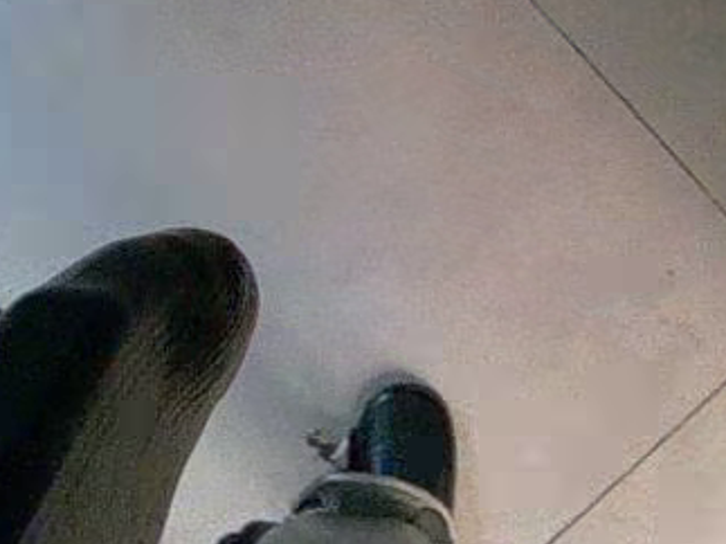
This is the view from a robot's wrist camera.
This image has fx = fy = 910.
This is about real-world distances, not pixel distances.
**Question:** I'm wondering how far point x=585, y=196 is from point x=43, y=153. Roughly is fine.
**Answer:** Roughly 38 cm

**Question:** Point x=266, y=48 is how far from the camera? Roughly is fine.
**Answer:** Roughly 63 cm

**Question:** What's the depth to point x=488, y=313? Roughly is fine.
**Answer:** Roughly 63 cm

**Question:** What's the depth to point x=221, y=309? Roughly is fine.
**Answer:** Roughly 10 cm

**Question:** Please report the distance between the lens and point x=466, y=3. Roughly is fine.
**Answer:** Roughly 61 cm

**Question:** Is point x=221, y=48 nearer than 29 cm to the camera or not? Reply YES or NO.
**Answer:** NO

